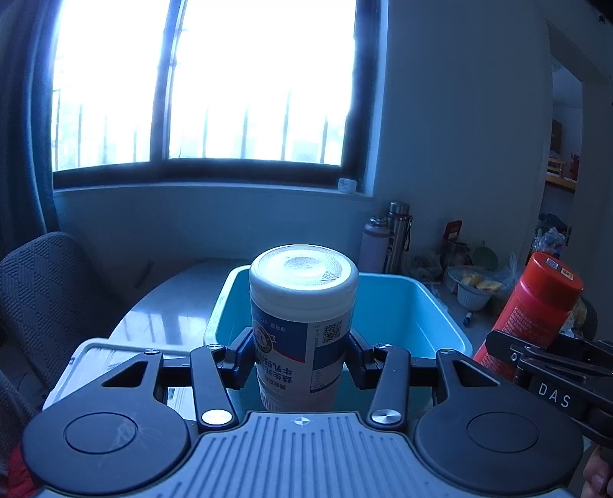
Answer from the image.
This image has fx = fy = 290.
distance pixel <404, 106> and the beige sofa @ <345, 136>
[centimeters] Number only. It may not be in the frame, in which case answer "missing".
missing
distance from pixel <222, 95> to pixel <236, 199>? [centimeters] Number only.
39.9
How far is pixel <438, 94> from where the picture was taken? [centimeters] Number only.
73.0
